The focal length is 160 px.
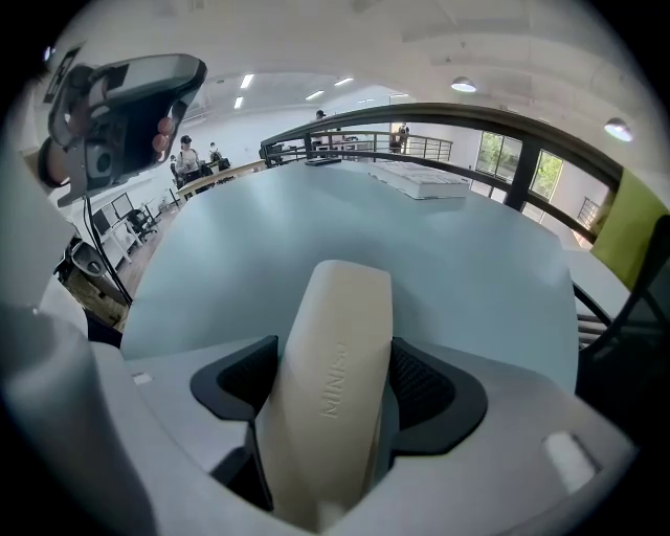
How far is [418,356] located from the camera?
6.0 cm

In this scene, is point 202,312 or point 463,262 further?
point 463,262

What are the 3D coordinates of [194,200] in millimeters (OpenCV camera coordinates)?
(-598, -261, 517)

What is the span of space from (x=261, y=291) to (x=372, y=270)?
10.4 cm

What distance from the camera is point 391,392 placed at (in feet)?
0.239

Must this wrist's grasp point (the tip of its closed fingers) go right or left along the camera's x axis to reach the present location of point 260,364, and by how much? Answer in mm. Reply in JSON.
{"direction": "left", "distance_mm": 29}

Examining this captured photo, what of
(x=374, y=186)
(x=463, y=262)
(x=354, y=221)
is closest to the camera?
(x=463, y=262)

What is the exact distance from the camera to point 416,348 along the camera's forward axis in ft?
0.220

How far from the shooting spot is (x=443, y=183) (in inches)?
11.07

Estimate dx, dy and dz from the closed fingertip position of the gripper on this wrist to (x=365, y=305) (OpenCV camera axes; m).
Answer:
(0.030, -0.021, 0.007)

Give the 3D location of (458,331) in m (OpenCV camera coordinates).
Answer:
(0.095, 0.054, 0.098)

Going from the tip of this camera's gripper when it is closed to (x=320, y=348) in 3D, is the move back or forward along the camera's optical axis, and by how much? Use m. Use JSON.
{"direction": "back", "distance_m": 0.028}

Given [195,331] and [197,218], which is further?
[197,218]

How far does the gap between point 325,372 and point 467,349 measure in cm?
10.5

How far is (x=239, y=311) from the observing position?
125 mm

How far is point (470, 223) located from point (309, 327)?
0.971 ft

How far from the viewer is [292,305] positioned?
0.424ft

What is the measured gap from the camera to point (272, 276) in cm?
15.6

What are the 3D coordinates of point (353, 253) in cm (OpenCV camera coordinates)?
(2.1, -0.9, 17.6)

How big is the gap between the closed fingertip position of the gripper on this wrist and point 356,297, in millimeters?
36

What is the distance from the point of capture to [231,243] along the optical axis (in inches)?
8.46

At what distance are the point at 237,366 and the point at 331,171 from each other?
0.621m

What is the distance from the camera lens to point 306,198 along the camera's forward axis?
32.8 centimetres

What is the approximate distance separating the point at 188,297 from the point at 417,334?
0.226 m

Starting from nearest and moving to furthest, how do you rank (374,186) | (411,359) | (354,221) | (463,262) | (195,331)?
(411,359), (195,331), (463,262), (354,221), (374,186)

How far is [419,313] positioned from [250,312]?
141 mm

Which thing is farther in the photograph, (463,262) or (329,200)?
(329,200)
